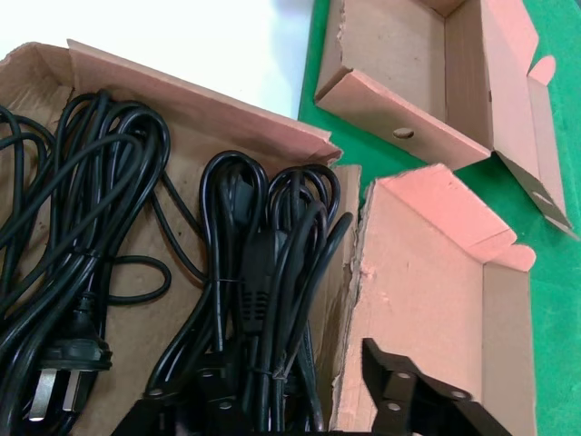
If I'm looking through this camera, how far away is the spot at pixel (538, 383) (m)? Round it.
Approx. 0.36 m.

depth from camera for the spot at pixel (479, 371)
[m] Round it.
Approx. 0.32 m.

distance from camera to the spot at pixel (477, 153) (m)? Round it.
Approx. 0.34 m.

